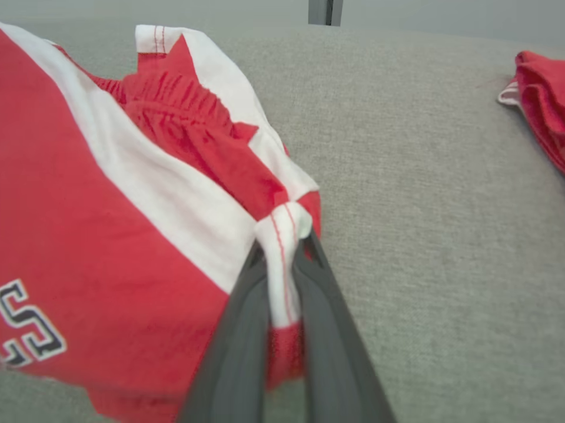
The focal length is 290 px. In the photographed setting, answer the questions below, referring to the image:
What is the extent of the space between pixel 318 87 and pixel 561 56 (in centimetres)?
24.7

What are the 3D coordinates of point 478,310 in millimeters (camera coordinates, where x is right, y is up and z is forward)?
(76, -39, 109)

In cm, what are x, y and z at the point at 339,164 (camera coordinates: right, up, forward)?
(3.1, 2.6, 15.5)

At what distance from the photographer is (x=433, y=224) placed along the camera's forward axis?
5.15 inches

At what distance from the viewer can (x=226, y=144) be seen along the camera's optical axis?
120 mm

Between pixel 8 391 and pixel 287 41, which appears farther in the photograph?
pixel 287 41

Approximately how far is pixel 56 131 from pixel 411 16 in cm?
60.0

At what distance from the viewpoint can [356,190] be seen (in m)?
0.144

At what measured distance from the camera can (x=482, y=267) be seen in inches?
4.67

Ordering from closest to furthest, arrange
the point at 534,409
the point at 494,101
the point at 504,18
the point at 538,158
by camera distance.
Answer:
the point at 534,409, the point at 538,158, the point at 494,101, the point at 504,18

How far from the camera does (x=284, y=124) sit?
17.6 centimetres

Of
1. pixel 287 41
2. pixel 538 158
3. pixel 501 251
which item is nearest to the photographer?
pixel 501 251

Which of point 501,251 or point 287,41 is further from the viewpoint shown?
point 287,41

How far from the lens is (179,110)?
131mm

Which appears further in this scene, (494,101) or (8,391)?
(494,101)

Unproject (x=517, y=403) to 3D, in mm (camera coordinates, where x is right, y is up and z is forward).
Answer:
(80, -66, 93)

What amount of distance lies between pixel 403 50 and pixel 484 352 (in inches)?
9.58

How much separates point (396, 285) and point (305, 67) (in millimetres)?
180

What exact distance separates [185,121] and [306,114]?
0.083m

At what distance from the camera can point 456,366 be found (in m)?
0.099

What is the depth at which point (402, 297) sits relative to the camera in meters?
0.113

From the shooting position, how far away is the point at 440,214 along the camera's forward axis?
134mm

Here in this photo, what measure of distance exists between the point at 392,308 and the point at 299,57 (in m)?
0.209
